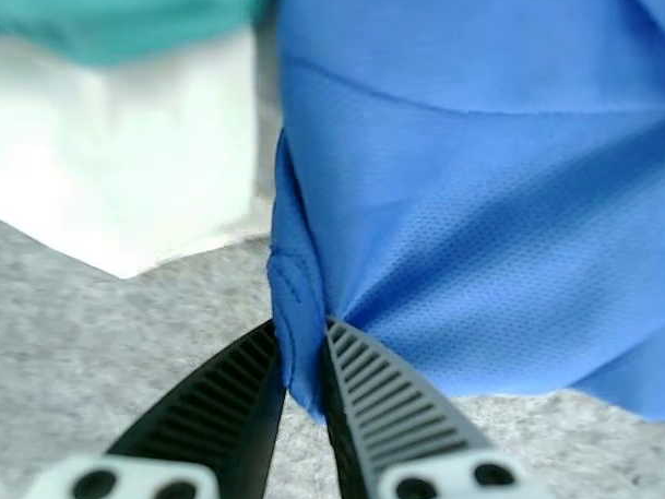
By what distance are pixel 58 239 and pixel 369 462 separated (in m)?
0.09

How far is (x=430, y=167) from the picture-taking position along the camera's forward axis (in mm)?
118

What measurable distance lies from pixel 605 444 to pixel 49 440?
0.20 metres

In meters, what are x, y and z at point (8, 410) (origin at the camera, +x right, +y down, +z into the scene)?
(-0.113, 0.056, 0.171)

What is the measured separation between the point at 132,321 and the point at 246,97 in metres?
0.08

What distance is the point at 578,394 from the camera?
16.3cm

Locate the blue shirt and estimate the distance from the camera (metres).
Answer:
(470,205), 0.123 metres

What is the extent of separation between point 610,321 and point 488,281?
36 mm

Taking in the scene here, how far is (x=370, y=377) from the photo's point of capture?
10.0cm

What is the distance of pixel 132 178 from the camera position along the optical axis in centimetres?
11.7

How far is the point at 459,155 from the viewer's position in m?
0.12

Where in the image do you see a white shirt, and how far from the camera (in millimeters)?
(99, 173), 116 millimeters

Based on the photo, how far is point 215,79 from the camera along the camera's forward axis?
10.5 cm

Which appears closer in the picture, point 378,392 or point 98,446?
point 378,392

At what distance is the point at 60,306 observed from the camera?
14.2 cm

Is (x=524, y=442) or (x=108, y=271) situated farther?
(x=524, y=442)

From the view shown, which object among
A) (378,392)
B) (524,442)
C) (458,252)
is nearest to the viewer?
(378,392)

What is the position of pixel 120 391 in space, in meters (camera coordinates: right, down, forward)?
(-0.070, 0.047, 0.163)

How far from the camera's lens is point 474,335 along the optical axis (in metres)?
0.13
